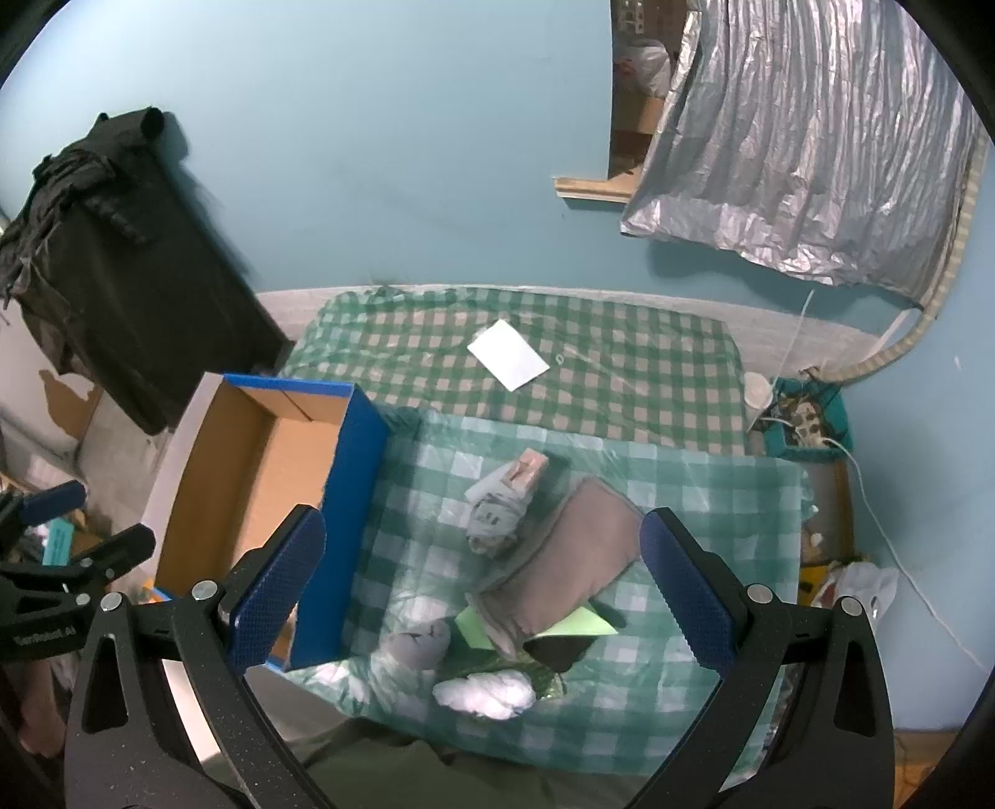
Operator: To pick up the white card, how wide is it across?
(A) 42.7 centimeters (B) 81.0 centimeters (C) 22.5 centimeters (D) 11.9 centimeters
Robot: D
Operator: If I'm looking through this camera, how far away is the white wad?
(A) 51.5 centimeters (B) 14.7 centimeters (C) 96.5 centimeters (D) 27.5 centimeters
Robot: D
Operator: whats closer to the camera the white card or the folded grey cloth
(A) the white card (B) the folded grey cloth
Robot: B
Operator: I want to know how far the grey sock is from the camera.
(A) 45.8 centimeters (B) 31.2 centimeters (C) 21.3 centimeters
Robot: B
